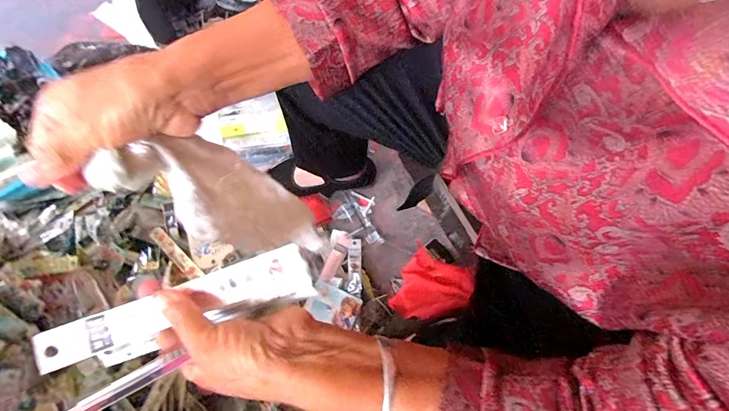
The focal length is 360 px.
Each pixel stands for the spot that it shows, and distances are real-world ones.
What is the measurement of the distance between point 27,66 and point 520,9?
36.12 inches

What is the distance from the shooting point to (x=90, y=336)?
9.29 inches

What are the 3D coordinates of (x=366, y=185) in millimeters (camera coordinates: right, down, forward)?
(3, -42, 748)

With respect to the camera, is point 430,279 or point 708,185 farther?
point 430,279

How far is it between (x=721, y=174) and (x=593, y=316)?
12.7 centimetres

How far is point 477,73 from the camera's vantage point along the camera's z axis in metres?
0.236

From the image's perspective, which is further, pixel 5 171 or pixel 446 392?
pixel 5 171

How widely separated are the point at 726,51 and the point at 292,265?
23.0 centimetres

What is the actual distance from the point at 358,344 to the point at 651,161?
18.9 centimetres

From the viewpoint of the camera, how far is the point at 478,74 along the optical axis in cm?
23.5

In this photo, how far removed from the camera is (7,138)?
75.7 centimetres

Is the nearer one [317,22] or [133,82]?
[133,82]

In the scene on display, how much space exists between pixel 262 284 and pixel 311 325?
0.147 feet

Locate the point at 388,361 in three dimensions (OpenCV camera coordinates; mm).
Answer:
(16, 102, 232)

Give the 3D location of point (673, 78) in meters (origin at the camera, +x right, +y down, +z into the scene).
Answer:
(0.099, -0.041, 0.114)

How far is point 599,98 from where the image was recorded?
0.502 feet

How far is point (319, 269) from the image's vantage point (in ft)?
2.264

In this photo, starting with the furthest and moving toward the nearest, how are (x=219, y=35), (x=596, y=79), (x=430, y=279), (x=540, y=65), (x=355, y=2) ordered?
(x=430, y=279)
(x=355, y=2)
(x=219, y=35)
(x=540, y=65)
(x=596, y=79)

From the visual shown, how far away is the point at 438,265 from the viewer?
67.1 cm

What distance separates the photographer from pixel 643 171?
158 millimetres

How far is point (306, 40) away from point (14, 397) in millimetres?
754

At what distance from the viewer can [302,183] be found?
70.6 cm

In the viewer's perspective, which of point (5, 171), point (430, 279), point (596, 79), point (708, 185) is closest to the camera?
point (708, 185)
